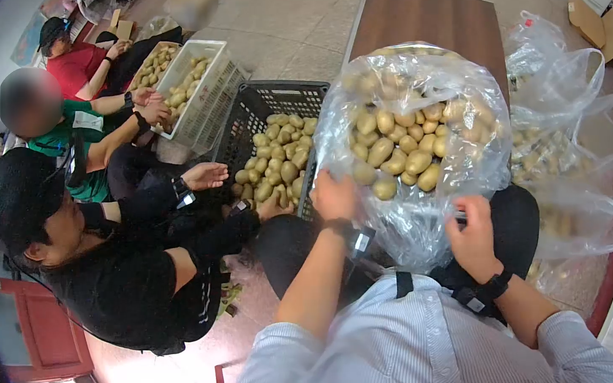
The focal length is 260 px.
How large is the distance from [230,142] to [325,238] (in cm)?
56.7

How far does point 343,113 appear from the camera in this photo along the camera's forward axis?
596 mm

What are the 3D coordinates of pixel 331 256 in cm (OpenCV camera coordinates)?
(4.2, 11.7, 45.9)

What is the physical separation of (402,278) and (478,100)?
0.494 m

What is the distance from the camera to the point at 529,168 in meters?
0.651

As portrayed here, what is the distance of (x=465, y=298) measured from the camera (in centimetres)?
37.7

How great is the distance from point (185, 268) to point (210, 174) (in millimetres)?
313

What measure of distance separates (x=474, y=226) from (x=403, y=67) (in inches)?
14.12

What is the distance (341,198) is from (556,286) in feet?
3.293

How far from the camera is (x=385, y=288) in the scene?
49.5 centimetres

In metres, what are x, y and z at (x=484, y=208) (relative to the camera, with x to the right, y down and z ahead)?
(0.293, 0.033, 0.358)

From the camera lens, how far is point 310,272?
1.443 feet

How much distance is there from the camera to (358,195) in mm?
609

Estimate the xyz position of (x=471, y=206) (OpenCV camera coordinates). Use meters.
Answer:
(0.265, 0.028, 0.360)

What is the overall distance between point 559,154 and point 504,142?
40.2cm

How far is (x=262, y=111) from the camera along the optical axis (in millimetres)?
1010

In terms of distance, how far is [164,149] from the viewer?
1.240m

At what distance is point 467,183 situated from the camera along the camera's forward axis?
0.464 metres
